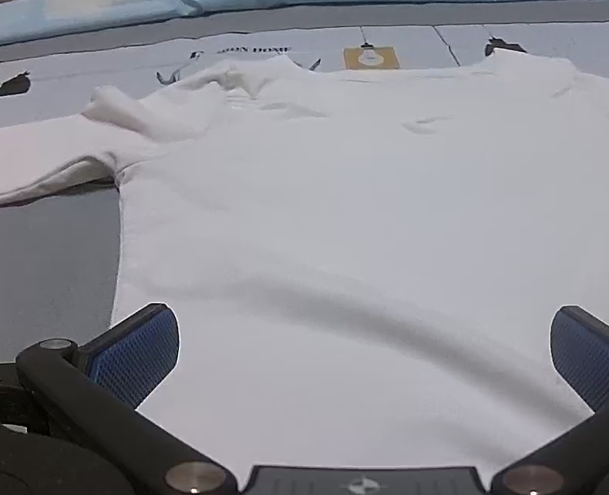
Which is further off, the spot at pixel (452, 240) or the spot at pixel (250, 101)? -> spot at pixel (250, 101)
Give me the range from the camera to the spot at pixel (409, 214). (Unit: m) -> 0.403
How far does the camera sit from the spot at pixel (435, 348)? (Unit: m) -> 0.313
